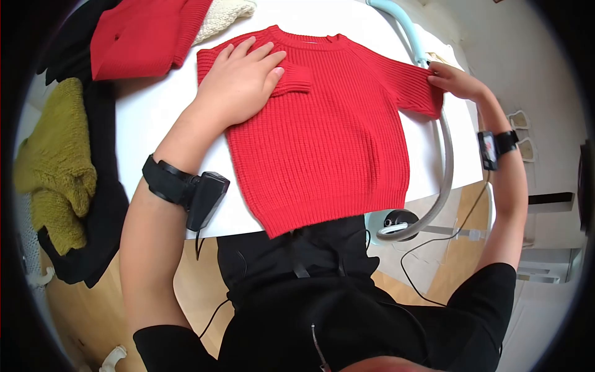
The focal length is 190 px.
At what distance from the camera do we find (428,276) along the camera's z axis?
1247mm

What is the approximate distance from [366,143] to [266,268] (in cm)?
32.2

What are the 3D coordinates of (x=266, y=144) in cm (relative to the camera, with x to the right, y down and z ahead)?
(-4.9, -5.7, 24.3)

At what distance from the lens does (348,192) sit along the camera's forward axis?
272 mm

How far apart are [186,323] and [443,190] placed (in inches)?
20.82

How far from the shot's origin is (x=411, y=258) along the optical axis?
44.74 inches

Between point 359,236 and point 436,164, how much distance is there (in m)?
0.274

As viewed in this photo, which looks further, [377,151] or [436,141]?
[436,141]

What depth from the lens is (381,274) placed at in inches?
44.15

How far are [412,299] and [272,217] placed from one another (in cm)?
160.6

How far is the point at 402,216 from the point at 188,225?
1035 mm

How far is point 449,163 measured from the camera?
0.333 meters

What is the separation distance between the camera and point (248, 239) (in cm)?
41.4

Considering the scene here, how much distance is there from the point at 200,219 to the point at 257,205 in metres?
0.071

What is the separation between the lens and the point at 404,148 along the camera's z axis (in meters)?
0.307

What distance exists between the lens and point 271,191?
24.1 cm

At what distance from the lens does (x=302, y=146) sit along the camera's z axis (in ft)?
0.842

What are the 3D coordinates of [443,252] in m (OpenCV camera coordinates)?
(1.263, 0.584, 1.289)

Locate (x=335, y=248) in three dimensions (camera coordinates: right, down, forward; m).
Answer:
(0.073, 0.137, 0.413)

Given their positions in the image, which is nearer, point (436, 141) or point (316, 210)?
point (316, 210)
